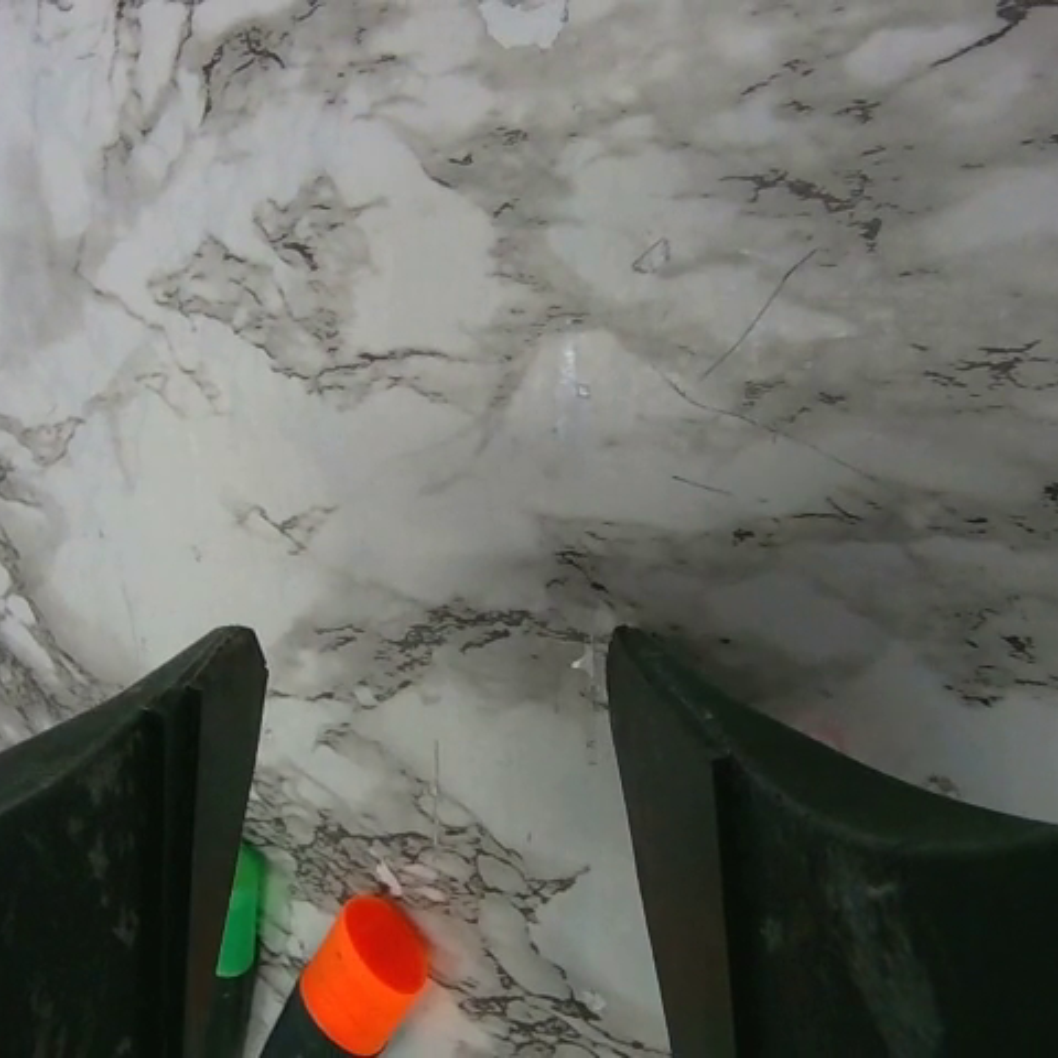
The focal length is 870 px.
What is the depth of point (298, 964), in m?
0.24
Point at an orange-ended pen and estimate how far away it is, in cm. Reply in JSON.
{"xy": [366, 970], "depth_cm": 19.3}
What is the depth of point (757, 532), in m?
0.13
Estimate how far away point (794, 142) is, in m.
0.12
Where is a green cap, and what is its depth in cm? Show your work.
Pixel: (250, 915)
Endpoints: (232, 977), (256, 851)
Apparent size = √((256 - 232)² + (977 - 851)²) = 128 px
Actual size ≈ 3.6 cm
Depth = focal length · actual size / apparent size = 870 · 3.6 / 128 = 24.5 cm
